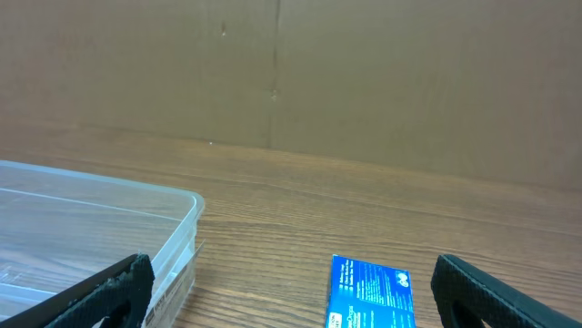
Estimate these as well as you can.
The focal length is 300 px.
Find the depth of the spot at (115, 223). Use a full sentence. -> Along the camera's viewing axis, the spot at (115, 223) is 0.312 m out.
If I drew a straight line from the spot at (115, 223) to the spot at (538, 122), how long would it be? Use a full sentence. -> The spot at (538, 122) lies at a distance from the spot at (115, 223) of about 0.704 m.
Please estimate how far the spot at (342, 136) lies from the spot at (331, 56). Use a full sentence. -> The estimated distance from the spot at (331, 56) to the spot at (342, 136) is 0.157 m.
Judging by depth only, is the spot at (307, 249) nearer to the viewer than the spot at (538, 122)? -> Yes.
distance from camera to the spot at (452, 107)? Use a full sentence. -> The camera sees the spot at (452, 107) at a depth of 0.553 m.
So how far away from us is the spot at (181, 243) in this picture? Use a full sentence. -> The spot at (181, 243) sits 0.242 m from the camera.
